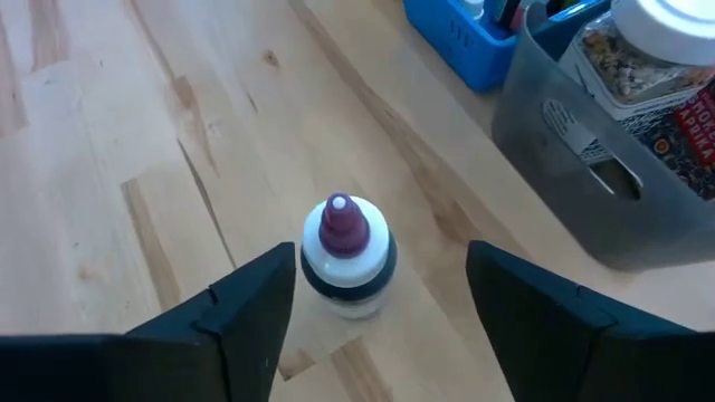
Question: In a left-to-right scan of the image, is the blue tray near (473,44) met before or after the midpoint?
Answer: After.

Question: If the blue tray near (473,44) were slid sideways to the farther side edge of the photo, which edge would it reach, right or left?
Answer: Left.

